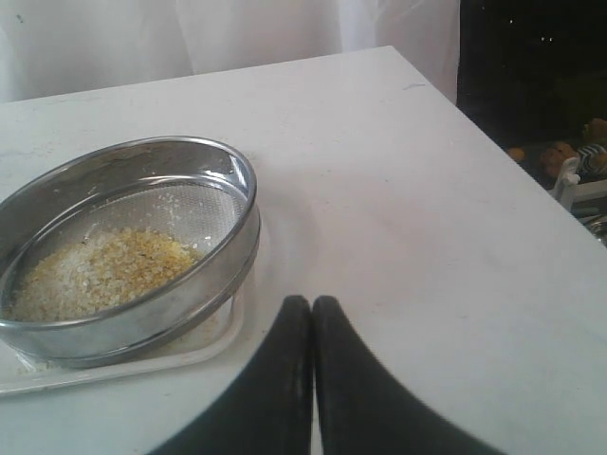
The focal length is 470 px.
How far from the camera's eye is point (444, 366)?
0.914 feet

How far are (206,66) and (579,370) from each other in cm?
61.9

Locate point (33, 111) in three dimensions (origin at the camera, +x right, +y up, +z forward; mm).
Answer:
(-355, 128, 623)

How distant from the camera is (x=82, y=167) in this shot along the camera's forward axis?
40.9 centimetres

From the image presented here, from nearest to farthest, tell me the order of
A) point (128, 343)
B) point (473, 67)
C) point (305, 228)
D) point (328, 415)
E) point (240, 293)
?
point (328, 415) → point (128, 343) → point (240, 293) → point (305, 228) → point (473, 67)

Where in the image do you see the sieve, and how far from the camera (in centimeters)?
(143, 327), 28.0 centimeters

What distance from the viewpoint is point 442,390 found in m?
0.27

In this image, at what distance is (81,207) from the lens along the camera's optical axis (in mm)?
420

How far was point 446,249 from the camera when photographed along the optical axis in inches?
13.91

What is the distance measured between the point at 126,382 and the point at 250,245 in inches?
4.61

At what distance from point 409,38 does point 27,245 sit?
0.60 m

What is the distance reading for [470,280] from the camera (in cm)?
32.8

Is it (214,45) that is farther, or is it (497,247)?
(214,45)

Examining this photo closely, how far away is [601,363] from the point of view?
271 millimetres

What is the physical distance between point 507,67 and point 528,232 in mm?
1656

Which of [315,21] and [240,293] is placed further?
[315,21]

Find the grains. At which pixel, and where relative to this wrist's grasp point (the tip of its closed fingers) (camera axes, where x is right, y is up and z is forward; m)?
(96,270), offset (-0.157, -0.013, 0.236)

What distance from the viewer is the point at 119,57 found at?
68.8 centimetres

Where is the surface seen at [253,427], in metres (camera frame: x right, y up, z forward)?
(-0.007, -0.031, 0.066)
